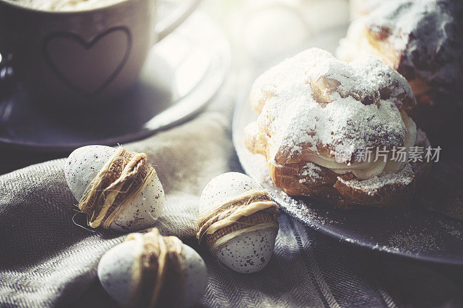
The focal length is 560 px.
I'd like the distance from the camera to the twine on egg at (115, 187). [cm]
21.0 centimeters
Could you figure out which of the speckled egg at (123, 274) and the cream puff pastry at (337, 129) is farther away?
the cream puff pastry
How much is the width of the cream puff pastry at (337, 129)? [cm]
8.0 centimeters
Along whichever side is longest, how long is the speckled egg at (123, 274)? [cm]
3.8 centimeters
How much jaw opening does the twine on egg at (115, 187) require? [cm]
1.7 centimeters
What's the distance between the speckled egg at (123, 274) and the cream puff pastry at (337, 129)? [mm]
100 millimeters
